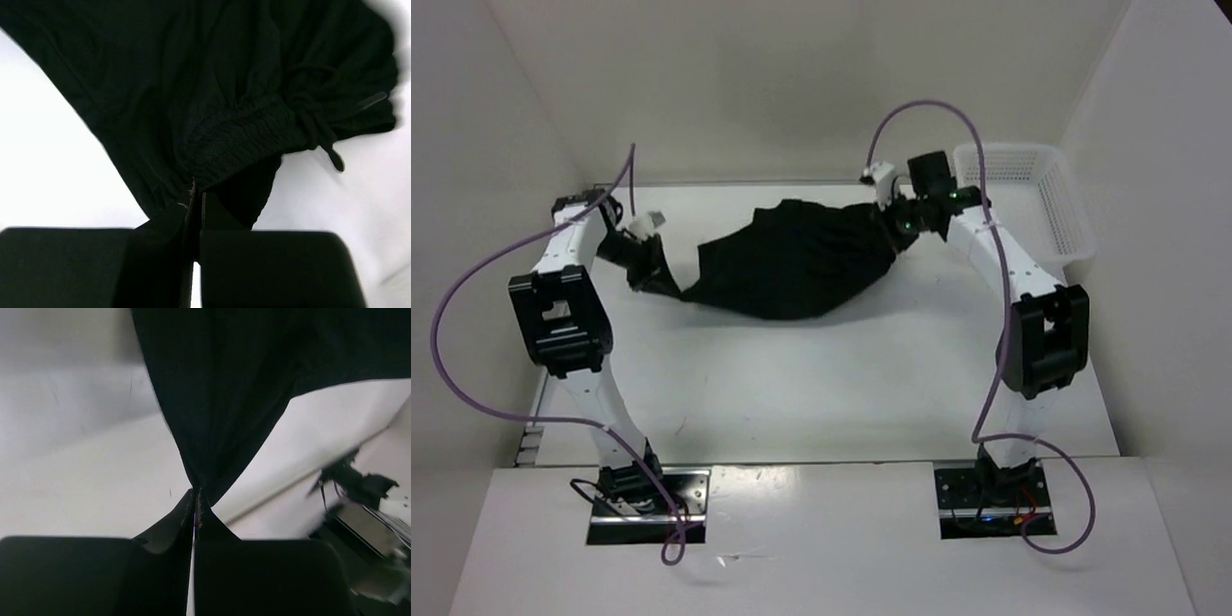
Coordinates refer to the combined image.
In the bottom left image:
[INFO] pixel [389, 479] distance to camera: 627 mm
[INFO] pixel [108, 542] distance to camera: 34 mm
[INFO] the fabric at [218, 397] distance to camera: 236 mm
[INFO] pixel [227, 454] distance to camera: 264 mm
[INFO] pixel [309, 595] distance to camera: 29 mm
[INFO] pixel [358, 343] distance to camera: 297 mm
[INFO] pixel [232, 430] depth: 262 mm
